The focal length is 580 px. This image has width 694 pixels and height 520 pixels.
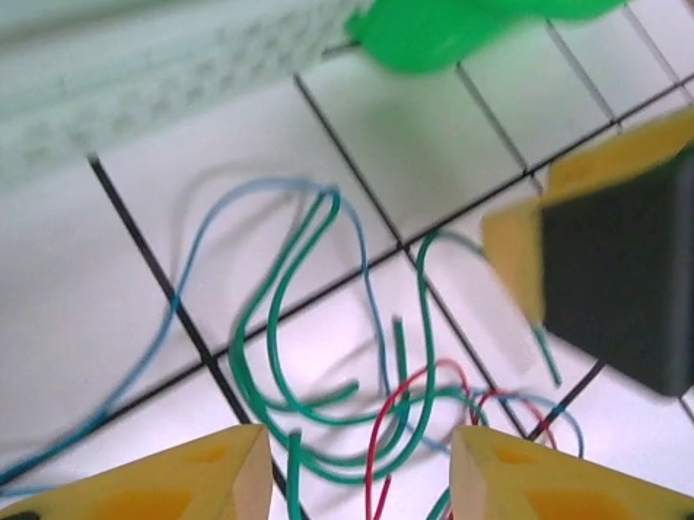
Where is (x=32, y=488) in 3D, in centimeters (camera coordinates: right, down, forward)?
(-9.2, 6.7, 17.0)

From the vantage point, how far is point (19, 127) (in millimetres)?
157

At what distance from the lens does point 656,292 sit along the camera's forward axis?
0.133 m

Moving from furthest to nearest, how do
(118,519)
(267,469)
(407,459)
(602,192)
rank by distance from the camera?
(407,459) > (602,192) > (267,469) > (118,519)

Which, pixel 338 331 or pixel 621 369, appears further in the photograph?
pixel 338 331

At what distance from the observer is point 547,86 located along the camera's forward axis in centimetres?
34.5

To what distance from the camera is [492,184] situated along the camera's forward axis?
295 mm

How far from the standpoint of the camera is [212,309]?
0.211 m

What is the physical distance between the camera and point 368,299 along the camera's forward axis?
0.240 metres

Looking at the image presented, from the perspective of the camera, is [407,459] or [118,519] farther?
[407,459]

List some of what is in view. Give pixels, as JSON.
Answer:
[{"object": "red cable", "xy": [372, 459]}, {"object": "green cable", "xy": [271, 327]}, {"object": "blue cable", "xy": [182, 283]}]

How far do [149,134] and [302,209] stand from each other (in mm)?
67

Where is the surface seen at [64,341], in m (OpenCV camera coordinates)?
(-0.091, 0.026, 0.187)

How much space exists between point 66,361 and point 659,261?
0.173 m

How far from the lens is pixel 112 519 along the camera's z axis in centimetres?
7.1

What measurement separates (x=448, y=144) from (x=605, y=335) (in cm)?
16.6

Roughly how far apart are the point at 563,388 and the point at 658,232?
0.519 feet

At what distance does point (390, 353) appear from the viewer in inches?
9.30
